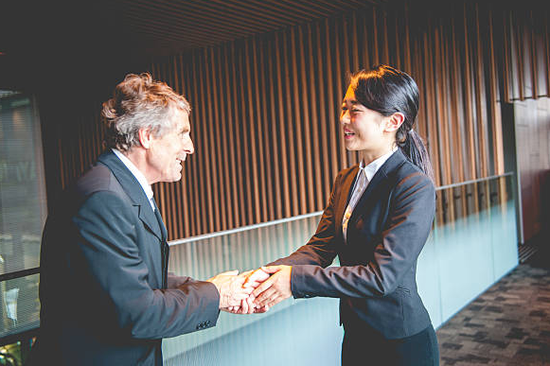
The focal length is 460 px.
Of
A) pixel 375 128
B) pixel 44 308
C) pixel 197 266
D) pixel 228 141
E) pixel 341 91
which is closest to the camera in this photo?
pixel 44 308

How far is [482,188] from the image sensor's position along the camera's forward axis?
16.7ft

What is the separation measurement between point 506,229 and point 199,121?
4.34m

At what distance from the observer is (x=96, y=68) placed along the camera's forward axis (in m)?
7.19

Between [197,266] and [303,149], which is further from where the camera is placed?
[303,149]

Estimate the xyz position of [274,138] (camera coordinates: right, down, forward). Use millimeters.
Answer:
(-12, -576, 5997)

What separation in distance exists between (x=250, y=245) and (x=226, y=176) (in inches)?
157

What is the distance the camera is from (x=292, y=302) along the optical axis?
2728 millimetres

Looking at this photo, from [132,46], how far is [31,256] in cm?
355

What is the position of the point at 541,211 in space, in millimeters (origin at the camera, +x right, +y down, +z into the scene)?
(4892, 520, 8480)

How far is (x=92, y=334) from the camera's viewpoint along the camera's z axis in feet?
4.07

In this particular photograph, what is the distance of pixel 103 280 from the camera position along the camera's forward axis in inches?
45.7

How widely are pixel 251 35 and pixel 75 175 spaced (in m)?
4.25

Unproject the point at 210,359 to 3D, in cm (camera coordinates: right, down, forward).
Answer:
(-31, 86, 226)

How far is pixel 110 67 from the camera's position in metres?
7.24

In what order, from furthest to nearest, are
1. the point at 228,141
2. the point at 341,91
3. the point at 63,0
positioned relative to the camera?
the point at 228,141, the point at 341,91, the point at 63,0

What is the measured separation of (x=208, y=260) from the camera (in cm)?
234

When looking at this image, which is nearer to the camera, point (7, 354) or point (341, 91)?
point (7, 354)

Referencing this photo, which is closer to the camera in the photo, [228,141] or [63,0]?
[63,0]

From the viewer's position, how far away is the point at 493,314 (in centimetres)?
439

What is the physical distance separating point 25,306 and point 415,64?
4.64 metres

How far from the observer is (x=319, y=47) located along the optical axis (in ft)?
18.0

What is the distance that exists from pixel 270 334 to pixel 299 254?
910 mm
